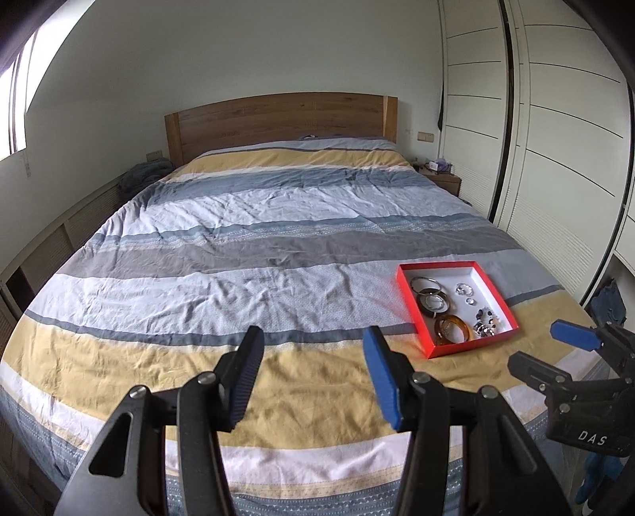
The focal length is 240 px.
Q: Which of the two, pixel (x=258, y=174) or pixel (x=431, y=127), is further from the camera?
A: pixel (x=431, y=127)
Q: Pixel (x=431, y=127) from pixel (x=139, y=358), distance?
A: 2408 millimeters
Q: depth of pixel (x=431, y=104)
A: 1604 millimeters
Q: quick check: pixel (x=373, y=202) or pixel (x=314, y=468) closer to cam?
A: pixel (x=314, y=468)
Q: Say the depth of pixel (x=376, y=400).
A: 285 millimeters
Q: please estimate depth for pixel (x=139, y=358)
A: 324 millimeters
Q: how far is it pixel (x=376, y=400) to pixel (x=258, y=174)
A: 1182 millimeters
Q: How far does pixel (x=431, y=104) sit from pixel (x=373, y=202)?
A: 1618 millimeters
